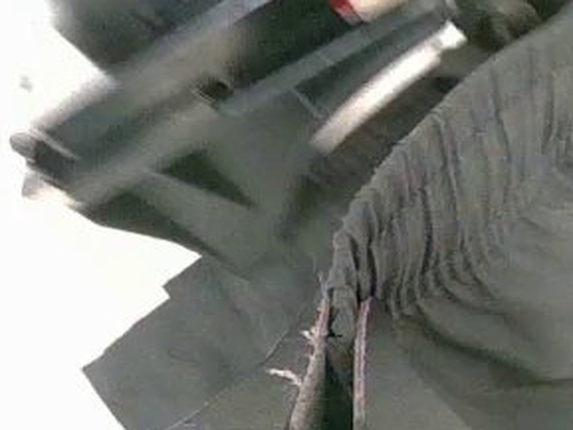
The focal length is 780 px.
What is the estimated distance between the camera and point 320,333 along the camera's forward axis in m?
0.123

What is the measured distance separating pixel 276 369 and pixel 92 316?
178 mm

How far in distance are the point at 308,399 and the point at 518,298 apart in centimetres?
10.9

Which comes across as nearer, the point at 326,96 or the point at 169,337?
the point at 326,96

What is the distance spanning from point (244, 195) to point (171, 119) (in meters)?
0.046

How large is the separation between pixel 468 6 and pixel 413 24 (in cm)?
8.6

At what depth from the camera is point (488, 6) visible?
246 millimetres

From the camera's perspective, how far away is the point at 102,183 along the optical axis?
0.594ft

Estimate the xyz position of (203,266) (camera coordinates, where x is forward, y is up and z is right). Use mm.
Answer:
(266, -17, -27)

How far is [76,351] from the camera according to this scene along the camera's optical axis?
27.3cm

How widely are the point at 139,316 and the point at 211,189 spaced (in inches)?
3.20

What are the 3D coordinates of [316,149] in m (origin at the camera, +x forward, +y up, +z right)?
(0.207, 0.017, 0.008)

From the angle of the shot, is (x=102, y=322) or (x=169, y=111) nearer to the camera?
(x=169, y=111)

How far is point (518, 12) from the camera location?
241mm

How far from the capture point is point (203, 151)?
19.6cm

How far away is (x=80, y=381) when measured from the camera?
27.2cm

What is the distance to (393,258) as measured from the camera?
16.8 cm

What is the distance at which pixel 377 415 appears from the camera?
8.8 centimetres

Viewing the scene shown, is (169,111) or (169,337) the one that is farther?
(169,337)

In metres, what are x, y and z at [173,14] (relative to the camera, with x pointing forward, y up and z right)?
(0.159, 0.040, -0.022)

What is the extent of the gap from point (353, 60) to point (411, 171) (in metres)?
0.029
